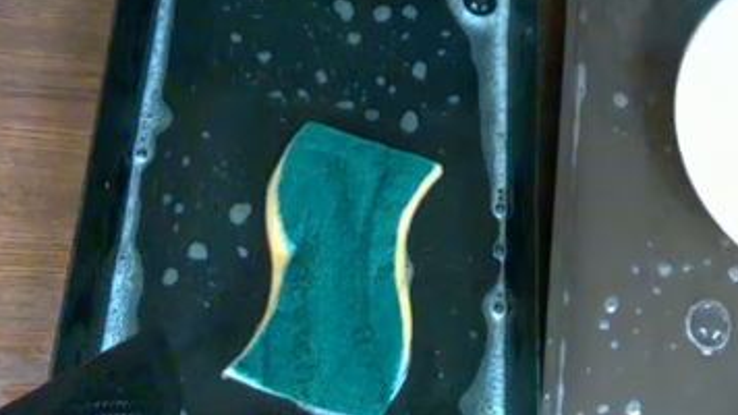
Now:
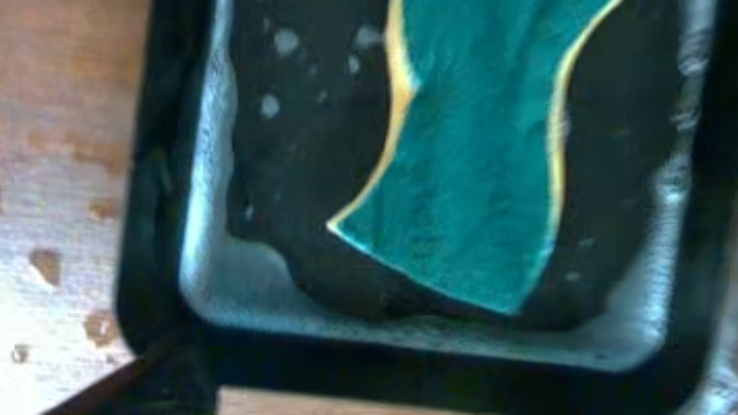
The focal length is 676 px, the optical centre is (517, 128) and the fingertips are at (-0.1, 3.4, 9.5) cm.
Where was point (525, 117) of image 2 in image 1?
[376, 263]
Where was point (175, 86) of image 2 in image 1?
[92, 273]
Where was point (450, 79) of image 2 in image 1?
[317, 242]
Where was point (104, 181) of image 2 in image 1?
[18, 368]
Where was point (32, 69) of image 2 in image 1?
out of view
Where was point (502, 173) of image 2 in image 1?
[363, 309]
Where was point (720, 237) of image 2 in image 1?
[533, 335]
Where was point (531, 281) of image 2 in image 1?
[394, 391]
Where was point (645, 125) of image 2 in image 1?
[470, 261]
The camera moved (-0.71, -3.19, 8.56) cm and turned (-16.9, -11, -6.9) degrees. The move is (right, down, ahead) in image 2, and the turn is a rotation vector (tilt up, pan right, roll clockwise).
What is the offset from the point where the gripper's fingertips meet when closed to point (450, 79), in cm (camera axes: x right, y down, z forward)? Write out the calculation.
In image 1: (317, 242)
Lens distortion: small
Corrected for the turn = (317, 242) rotated by (16.9, 11, 6.9) degrees = (453, 24)
Shift in y = 24 - 79 = -55 px
Pixels from centre = 24 - 128 = -104 px
Depth = (focal length · move down - pixels from centre · move ahead) / shift = (676 · (-3.19) - (-104) · 8.56) / (-55) = (-2156.44 - (-890.24)) / (-55) = -1266.2 / (-55) = 23.0 cm
Right of the camera = (x - centre x) · depth / focal length = (450 - 517) · 23.0 / 676 = -2.3 cm
Down from the camera = (y - centre y) · depth / focal length = (79 - 128) · 23.0 / 676 = -1.7 cm
From the fingertips = (right, down, depth) - fingertips = (-2.3, -1.7, 23.0) - (-0.1, 3.4, 9.5) = (-2.2, -5.1, 13.5) cm
If I closed now, would that point be between the fingertips? no
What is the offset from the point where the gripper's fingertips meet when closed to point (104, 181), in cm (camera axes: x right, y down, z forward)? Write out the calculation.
In image 1: (18, 368)
Lens distortion: small
Corrected for the turn = (18, 368) rotated by (16.9, 11, 6.9) degrees = (202, 101)
Shift in x = 202 - 104 = 98 px
Pixels from centre = 202 - 517 = -315 px
Depth = (focal length · move right - pixels from centre · move ahead) / shift = (676 · (-0.71) - (-315) · 8.56) / 98 = (-479.96 - (-2696.4)) / 98 = 2216.44 / 98 = 22.6 cm
Right of the camera = (x - centre x) · depth / focal length = (104 - 517) · 22.6 / 676 = -13.8 cm
Down from the camera = (y - centre y) · depth / focal length = (181 - 128) · 22.6 / 676 = 1.8 cm
From the fingertips = (right, down, depth) - fingertips = (-13.8, 1.8, 22.6) - (-0.1, 3.4, 9.5) = (-13.7, -1.6, 13.1) cm
If I closed now, would that point be between the fingertips? no
